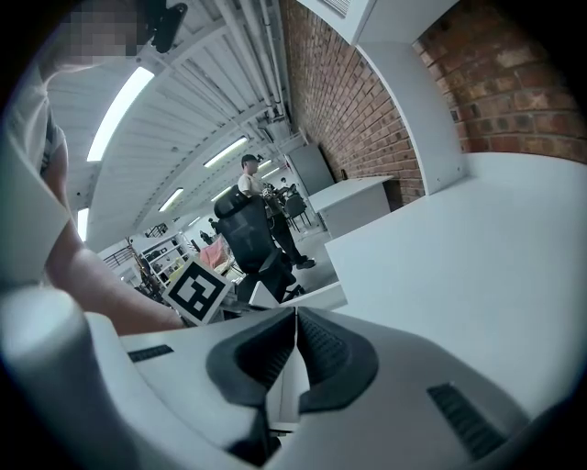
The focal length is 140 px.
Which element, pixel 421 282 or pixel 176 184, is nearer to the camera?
pixel 421 282

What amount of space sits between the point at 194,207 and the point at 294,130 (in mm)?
3558

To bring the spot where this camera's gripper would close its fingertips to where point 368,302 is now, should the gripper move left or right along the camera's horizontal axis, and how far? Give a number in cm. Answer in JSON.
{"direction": "right", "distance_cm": 11.0}

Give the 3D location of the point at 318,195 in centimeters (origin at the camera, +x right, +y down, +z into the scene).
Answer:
(25.5, -47.3, 149.6)

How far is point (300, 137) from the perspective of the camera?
261.9 centimetres

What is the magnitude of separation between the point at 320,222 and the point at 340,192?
4.769 ft

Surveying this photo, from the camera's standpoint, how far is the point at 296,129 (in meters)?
2.840

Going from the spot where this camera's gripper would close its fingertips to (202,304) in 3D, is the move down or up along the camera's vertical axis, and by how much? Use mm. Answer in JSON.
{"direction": "down", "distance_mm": 22}

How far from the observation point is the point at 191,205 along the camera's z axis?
11.802 ft

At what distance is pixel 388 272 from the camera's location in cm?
20.0

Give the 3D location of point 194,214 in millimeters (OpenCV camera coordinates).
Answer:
(-3075, -742, 3681)

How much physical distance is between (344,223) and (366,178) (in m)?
0.566

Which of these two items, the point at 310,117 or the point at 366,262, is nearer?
the point at 366,262

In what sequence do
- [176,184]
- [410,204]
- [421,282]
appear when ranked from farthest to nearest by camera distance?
1. [176,184]
2. [410,204]
3. [421,282]

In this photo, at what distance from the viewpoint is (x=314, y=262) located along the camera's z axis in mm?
1817

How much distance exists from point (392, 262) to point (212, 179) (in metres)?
4.479

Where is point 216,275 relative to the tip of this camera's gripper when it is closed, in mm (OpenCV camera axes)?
(-89, -8, 48)

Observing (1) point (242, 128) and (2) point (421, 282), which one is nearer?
(2) point (421, 282)

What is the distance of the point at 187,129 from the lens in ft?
5.684

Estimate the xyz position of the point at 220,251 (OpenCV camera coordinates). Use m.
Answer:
(-1.274, 0.226, 2.190)

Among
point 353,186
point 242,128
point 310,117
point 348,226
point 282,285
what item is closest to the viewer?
point 282,285

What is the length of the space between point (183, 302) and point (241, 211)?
98.1cm

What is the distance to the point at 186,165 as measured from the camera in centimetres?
250.1

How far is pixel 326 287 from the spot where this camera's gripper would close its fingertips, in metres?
0.335

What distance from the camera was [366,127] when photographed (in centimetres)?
79.6

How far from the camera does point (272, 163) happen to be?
12.075 feet

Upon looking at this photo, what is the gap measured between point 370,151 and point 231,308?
4.254ft
